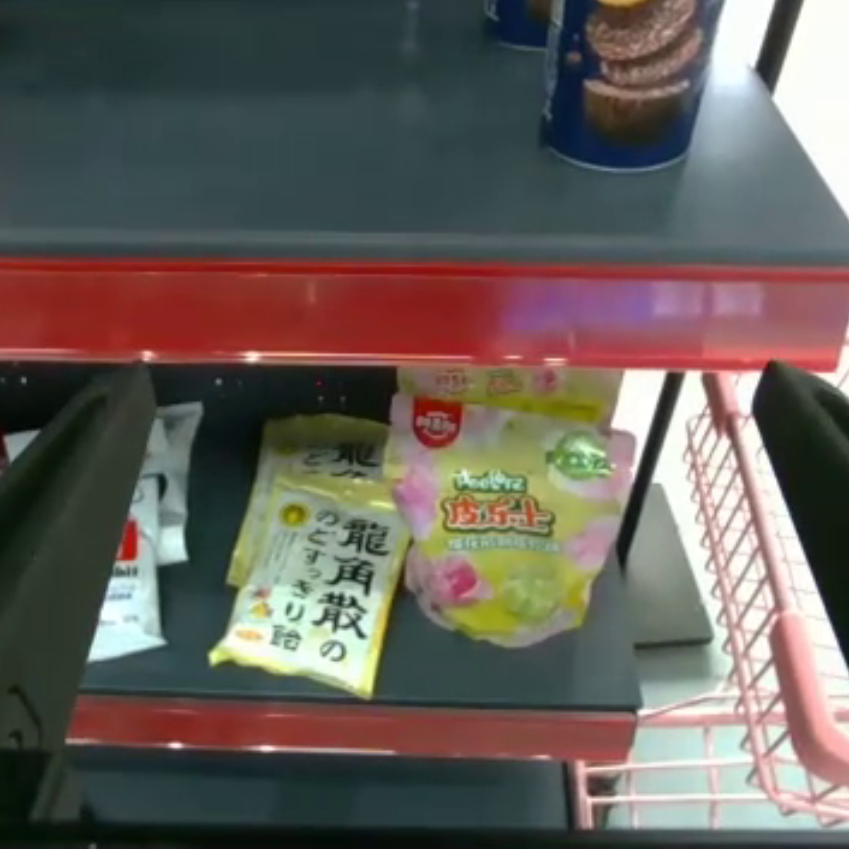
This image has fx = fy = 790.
Which direction, right or left, in the image should the pink cart be carried to place it onto the green pouch?
[A] right [B] left

[B] left

A mislabeled point sits on the green pouch although it was supposed to mark the pink cart. Is the mistake an offset to the right or left?
[A] left [B] right

[A] left

Printing this photo line by line beginning at the top, would the pink cart start printing later than the green pouch?
[A] no [B] yes

[B] yes

